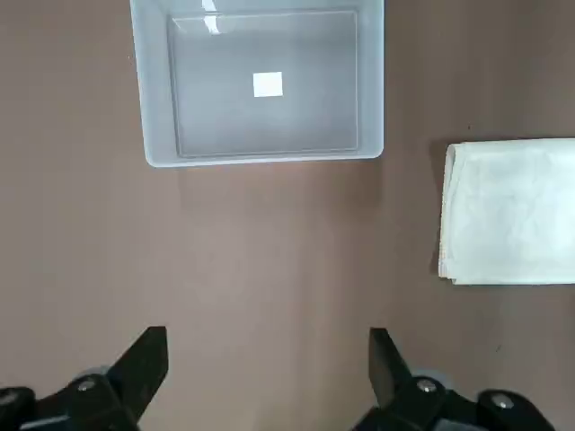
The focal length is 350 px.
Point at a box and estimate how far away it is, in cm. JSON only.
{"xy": [260, 159], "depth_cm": 47.5}
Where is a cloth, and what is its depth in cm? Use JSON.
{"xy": [512, 211], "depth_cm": 56.9}
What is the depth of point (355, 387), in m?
0.630
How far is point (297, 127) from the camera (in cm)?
56.3
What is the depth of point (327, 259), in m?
0.595
